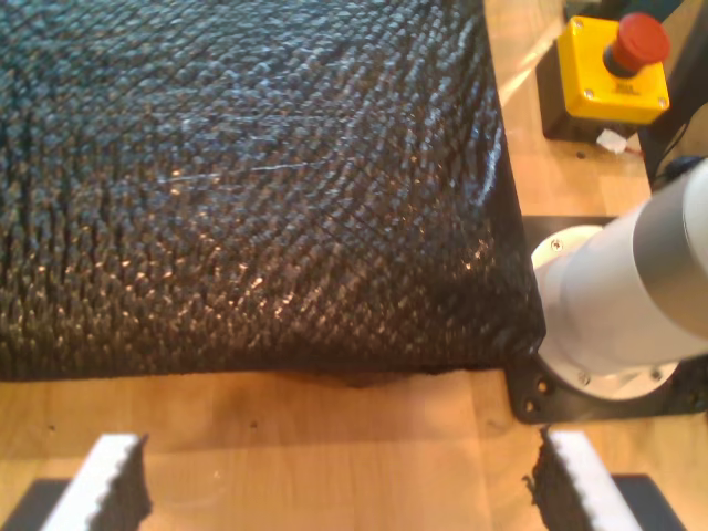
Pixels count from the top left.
Depth of the spot at pixel x=517, y=291 from the viewer? Answer: I'd estimate 0.367 m.
How much distance lies between the spot at pixel x=647, y=466 and the spot at pixel x=600, y=199, point to point? Answer: That's roughly 0.193 m.
Of the spot at pixel x=647, y=466 and the spot at pixel x=52, y=453, which sits deeper in the scene? Answer: I'd go with the spot at pixel x=647, y=466.
Compute the depth of the spot at pixel x=469, y=215 in camera coordinates. Answer: Around 0.374 m.
Quick one: depth of the spot at pixel x=116, y=22? Answer: I'd say 0.377 m.
Depth estimate for the spot at pixel x=600, y=199, please. Answer: Looks like 0.511 m.
